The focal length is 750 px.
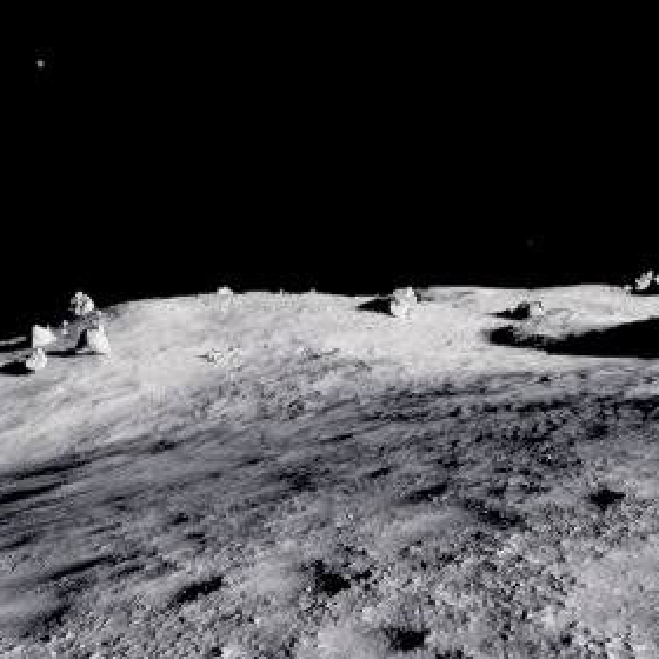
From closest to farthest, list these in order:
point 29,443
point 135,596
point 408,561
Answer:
point 135,596
point 408,561
point 29,443

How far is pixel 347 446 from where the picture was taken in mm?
16632

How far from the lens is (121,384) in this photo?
5157 cm

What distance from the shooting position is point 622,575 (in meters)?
5.14

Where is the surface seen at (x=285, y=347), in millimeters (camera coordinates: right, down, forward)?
(-3980, 1861, 65013)

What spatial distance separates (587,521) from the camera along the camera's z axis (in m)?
6.69

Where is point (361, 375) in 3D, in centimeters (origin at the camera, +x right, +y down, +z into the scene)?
(166, 302, 4596)

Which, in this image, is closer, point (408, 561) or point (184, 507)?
point (408, 561)

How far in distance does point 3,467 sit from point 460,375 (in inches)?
949

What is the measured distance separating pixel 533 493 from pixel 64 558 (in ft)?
16.4

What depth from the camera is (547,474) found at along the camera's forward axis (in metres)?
9.13

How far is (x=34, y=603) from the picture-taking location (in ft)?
18.5

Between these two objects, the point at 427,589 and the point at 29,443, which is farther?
the point at 29,443

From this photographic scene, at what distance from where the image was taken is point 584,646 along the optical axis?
4005mm

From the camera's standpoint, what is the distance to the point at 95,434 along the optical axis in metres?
38.4

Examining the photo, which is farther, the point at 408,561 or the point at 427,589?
the point at 408,561

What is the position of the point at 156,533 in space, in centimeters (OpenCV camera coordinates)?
(-203, 240, 840)

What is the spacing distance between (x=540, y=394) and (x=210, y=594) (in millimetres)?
19945

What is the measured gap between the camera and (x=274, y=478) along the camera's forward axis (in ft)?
40.5

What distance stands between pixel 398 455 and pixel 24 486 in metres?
12.5

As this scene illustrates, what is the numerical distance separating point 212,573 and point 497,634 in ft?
8.88

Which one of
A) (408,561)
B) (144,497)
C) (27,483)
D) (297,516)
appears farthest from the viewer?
(27,483)

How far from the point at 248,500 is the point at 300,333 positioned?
61.6 metres
